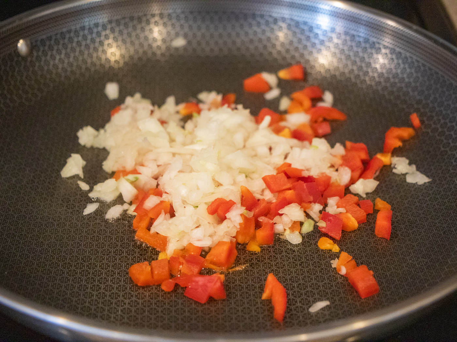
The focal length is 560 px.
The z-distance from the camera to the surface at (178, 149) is 35.9 centimetres.
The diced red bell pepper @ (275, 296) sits 29.2 centimetres from the camera.
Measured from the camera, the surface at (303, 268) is 31.1 centimetres away.
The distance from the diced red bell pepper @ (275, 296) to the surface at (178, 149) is 11.8 centimetres.
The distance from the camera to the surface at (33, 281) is 30.1 centimetres.
